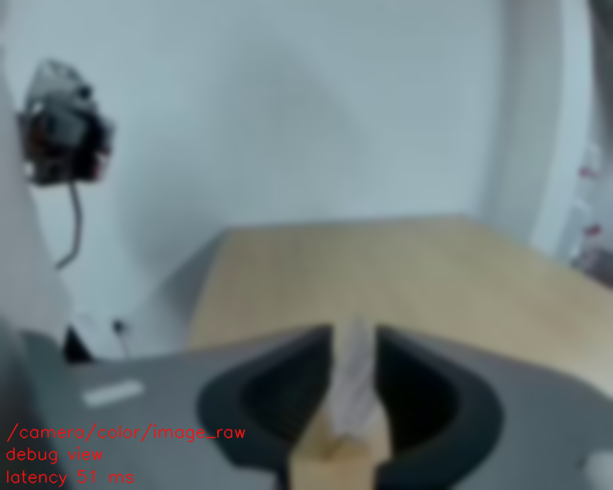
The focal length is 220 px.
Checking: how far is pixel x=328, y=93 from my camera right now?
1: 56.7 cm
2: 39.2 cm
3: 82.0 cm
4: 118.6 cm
1
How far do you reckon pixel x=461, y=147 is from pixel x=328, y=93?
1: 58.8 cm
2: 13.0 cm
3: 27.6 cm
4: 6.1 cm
1
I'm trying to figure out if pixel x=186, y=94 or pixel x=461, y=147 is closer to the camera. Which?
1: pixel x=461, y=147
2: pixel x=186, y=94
2
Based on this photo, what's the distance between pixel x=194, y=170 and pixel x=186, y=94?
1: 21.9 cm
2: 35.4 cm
1
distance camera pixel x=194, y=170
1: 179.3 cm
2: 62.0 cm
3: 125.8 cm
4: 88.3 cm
2
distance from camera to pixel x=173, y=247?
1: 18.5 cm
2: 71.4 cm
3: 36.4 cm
2
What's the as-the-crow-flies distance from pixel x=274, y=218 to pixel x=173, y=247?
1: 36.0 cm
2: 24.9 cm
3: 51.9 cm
1
